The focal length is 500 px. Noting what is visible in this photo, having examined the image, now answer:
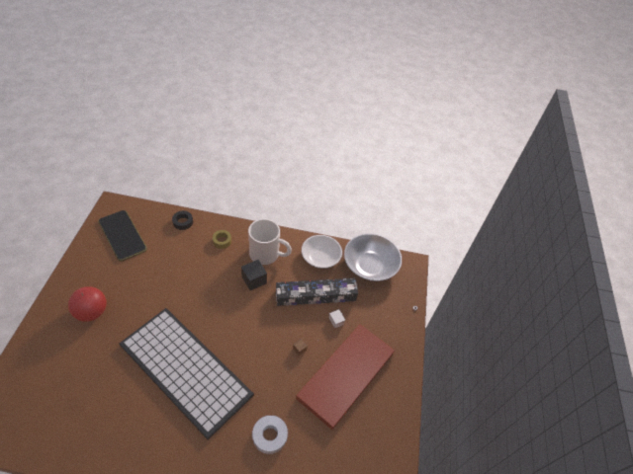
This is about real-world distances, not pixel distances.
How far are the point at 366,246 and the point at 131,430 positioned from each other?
71.4 centimetres

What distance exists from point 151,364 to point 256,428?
27.0 centimetres

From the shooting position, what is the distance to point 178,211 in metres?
1.360

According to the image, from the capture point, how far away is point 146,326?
3.758 feet

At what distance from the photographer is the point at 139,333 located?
3.729ft

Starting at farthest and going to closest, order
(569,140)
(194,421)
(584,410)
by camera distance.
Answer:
(194,421), (569,140), (584,410)

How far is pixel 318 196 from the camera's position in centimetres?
272.1

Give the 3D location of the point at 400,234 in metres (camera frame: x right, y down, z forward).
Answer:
(0.435, -0.013, 2.603)

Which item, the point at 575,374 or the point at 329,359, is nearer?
the point at 575,374

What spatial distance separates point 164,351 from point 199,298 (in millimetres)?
159

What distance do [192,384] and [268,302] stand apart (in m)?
0.268

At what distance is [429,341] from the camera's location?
1584mm

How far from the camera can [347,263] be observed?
1279 mm

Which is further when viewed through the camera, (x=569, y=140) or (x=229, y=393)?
(x=229, y=393)

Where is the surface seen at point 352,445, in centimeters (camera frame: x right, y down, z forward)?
(7.5, 43.5, 103.9)

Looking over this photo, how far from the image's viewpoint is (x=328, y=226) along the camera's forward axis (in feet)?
8.508

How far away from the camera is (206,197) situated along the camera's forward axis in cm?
264.5

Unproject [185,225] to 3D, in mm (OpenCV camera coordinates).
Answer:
(-350, -30, 1335)

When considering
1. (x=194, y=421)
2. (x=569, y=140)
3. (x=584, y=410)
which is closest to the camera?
(x=584, y=410)

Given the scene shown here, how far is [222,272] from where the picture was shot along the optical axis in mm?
1275

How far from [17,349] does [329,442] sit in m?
0.715

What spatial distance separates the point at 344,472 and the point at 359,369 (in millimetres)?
214
